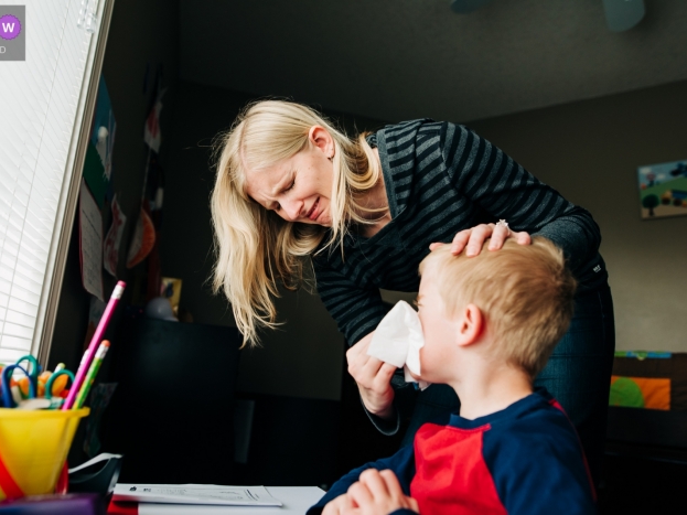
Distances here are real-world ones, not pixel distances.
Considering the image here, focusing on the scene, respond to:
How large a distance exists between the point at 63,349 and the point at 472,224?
2.93ft

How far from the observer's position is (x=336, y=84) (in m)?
3.52

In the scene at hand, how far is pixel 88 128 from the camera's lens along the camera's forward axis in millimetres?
1085

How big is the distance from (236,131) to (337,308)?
17.8 inches

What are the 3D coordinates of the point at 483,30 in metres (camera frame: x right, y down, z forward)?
(0.73, -1.19, 2.95)

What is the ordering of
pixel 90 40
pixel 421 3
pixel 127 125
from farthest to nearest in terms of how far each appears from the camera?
1. pixel 421 3
2. pixel 127 125
3. pixel 90 40

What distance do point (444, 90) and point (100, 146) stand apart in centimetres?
269

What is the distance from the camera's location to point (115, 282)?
1.70 meters

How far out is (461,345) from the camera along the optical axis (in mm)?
762

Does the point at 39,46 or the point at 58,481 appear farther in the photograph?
the point at 39,46

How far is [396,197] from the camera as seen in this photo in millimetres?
1070

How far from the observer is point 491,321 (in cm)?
75

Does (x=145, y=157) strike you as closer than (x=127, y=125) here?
No

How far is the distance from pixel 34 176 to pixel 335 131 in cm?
57

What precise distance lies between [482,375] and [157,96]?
1922mm

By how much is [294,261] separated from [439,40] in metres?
2.15

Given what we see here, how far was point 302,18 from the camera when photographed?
288 cm

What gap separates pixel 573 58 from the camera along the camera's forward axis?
3.17 metres

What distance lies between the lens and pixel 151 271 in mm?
2292

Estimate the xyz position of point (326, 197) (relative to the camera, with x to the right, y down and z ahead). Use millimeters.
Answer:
(-34, -122, 1148)

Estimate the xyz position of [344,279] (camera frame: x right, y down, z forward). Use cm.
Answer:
(0, 5, 128)

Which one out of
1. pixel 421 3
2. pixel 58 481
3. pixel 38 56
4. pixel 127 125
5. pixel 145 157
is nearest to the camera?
pixel 58 481

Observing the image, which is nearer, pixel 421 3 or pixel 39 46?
pixel 39 46
